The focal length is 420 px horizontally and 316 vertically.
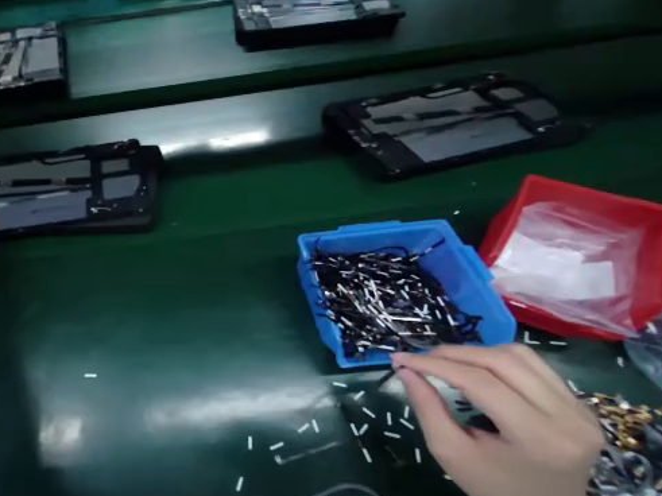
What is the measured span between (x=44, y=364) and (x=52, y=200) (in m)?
0.227

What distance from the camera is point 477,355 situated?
251 millimetres

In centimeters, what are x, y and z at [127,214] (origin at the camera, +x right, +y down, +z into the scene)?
(-20.3, -4.6, 38.8)

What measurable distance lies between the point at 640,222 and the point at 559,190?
0.226ft

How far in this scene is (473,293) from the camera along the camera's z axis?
0.369 meters

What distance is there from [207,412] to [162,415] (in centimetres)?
3.5

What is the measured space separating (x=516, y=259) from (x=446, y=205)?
9.2 centimetres

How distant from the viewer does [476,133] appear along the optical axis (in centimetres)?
54.1

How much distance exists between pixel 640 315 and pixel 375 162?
0.268 m

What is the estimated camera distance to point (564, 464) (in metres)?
0.218

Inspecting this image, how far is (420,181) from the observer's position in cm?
49.1

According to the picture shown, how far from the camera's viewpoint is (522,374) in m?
0.243

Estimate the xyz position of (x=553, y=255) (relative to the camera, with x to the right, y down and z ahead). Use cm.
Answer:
(17.8, 0.9, 44.8)

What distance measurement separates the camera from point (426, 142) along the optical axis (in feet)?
1.674

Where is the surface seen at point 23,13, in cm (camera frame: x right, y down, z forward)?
(-62.8, -66.4, 71.9)

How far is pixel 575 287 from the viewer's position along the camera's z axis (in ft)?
1.358

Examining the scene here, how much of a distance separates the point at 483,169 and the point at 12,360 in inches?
20.92

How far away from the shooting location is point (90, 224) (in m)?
0.375
